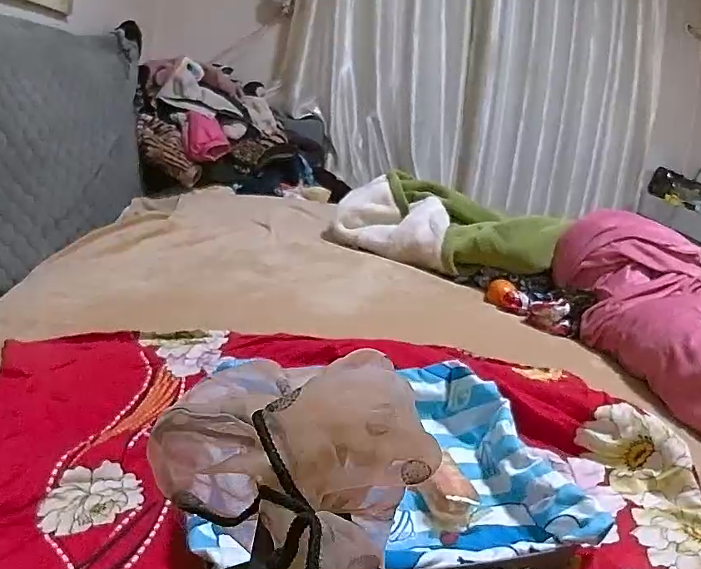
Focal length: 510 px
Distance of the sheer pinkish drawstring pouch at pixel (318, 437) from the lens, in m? ~0.100 metres
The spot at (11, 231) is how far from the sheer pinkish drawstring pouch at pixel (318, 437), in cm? ~100.4 centimetres
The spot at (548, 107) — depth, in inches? ~105.8 inches
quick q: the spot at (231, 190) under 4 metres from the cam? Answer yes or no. yes
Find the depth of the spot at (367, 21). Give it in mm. ~2435 millimetres
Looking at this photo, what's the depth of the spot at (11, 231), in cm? ~85.0 centimetres
